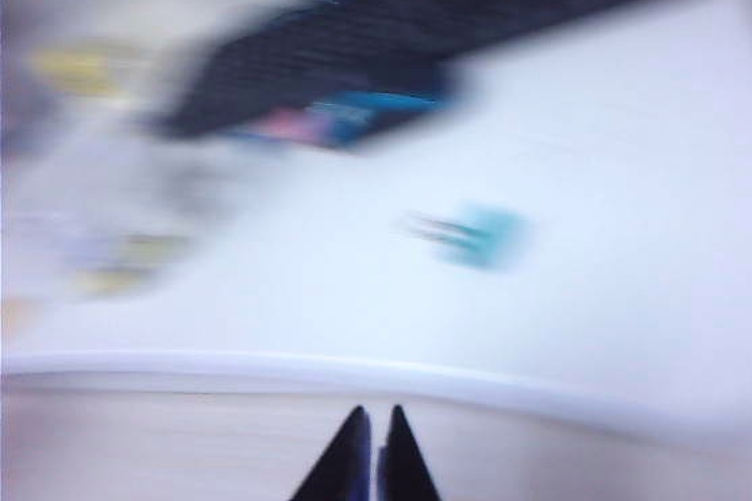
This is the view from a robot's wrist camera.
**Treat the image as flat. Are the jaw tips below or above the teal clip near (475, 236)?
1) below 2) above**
1

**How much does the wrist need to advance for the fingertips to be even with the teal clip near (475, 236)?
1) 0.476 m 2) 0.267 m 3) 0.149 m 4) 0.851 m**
3

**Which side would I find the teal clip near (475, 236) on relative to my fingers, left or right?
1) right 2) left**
1

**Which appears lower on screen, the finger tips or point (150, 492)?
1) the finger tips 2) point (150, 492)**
2

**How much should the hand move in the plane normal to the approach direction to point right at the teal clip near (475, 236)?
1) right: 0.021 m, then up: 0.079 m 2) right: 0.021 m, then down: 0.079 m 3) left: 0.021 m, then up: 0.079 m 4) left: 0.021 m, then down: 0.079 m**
2

